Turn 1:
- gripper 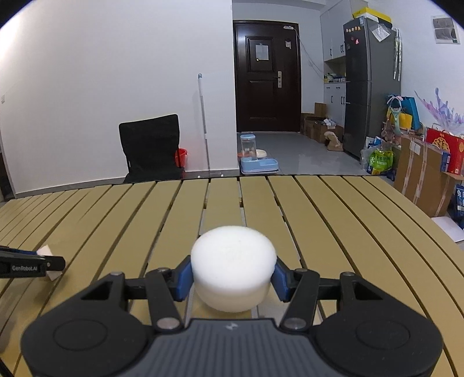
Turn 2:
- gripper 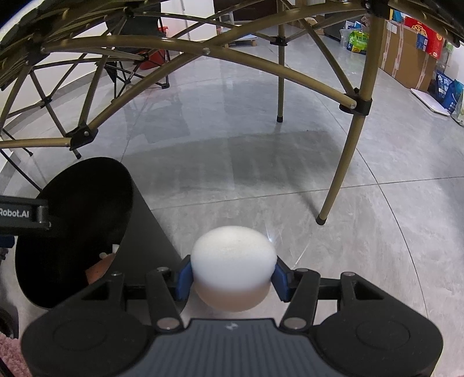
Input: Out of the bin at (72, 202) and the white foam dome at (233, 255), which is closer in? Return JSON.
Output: {"value": "white foam dome"}
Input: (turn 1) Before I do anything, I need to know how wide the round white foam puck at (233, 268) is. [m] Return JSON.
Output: {"value_m": 0.047}
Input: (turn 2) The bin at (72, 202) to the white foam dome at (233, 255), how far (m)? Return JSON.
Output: {"value_m": 0.326}
